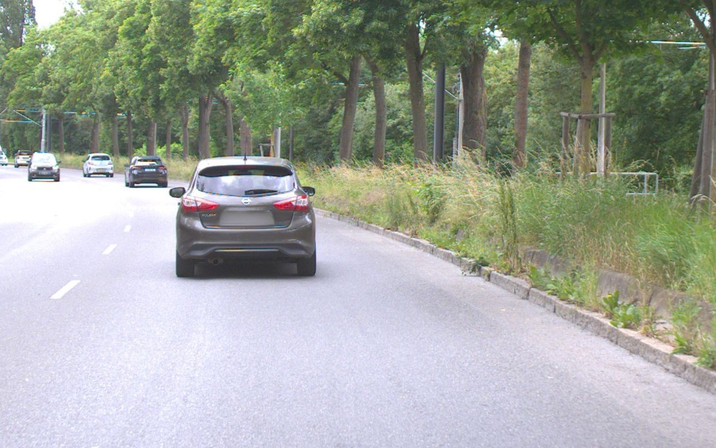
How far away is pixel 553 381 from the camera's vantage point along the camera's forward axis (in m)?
12.4

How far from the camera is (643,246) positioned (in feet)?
56.6

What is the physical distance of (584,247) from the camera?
1971cm

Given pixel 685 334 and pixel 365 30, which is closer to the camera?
pixel 685 334

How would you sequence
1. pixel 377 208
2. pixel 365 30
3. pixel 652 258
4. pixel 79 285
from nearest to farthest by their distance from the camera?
1. pixel 652 258
2. pixel 79 285
3. pixel 365 30
4. pixel 377 208

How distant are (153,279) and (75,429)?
38.4 feet

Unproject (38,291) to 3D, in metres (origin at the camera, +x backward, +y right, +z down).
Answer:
(-19.95, -3.54, 0.74)

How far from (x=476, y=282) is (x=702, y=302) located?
792 cm

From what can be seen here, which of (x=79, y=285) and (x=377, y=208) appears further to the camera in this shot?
(x=377, y=208)

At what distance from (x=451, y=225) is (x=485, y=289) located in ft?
31.4

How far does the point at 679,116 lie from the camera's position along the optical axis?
76637mm

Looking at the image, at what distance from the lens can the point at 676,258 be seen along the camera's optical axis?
15.6 metres

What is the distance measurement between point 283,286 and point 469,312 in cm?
377

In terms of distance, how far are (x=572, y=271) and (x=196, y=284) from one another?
14.6ft

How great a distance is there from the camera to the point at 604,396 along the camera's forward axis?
1165 cm

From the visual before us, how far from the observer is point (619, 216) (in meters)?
18.9

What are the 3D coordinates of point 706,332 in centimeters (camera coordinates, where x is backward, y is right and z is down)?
(-1292, 249, 77)

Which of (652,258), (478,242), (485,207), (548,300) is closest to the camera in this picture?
(652,258)

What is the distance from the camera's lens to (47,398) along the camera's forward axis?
37.3 ft

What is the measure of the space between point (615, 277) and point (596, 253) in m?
2.60

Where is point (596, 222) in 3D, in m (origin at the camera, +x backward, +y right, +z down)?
(-19.59, 2.58, -0.01)

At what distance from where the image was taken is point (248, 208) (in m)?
21.6

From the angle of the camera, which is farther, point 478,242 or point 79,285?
point 478,242
